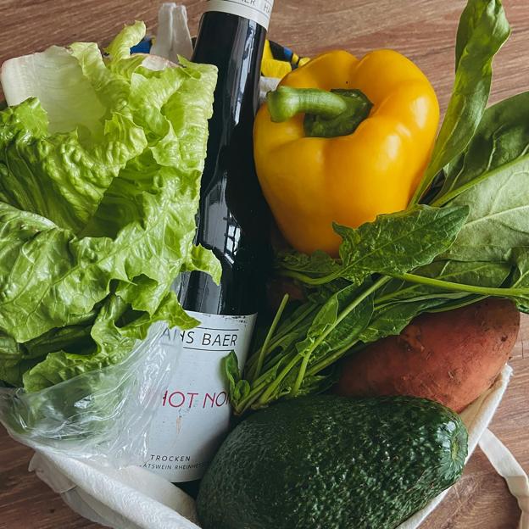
Determine whether the green pepper stem at (320, 109) is located at a distance greater than 20cm from the camera. Answer: Yes.
What's the camera depth reading for the wine bottle label at (196, 396)? Use a full sentence. Answer: The wine bottle label at (196, 396) lies at roughly 44.6cm from the camera.
The avocado — depth? Use a full sentence. Answer: The avocado is at a depth of 41.2cm.
